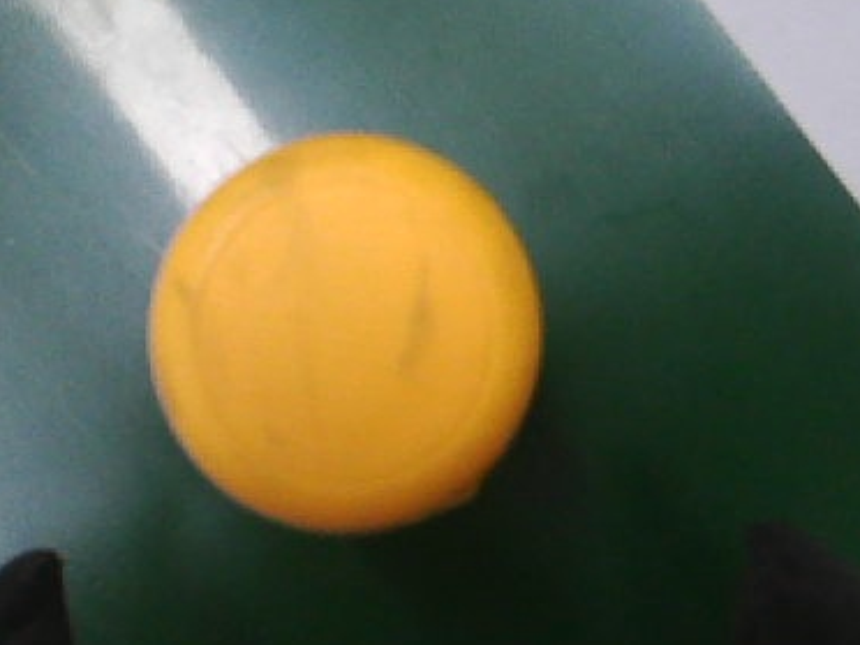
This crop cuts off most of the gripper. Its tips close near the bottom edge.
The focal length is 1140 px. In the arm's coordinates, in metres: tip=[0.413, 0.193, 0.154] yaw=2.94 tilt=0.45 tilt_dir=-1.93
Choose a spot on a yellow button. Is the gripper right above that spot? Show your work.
Yellow button: pixel (347, 304)
Going straight down, the gripper lands at: (390, 558)
Error right in the image ≈ -0.007 m
Error up in the image ≈ 0.033 m
Image right, in the arm's axes = (cos(yaw), sin(yaw)) = (cos(2.94), sin(2.94)) = (-0.980, 0.200)
Image up, in the arm's axes = (-sin(yaw), cos(yaw)) = (-0.200, -0.980)
Move = error right × image right + error up × image up = -0.007 × (-0.980, 0.200) + 0.033 × (-0.200, -0.980) = (0.000, -0.034) m
Goal = tip + move = (0.413, 0.193) + (0.000, -0.034) = (0.413, 0.159) m
Length of the move = √(0.000² + (-0.034)²) = 0.034 m
Lined up (within 0.02 m)? 0.034 ≥ 0.02, so no
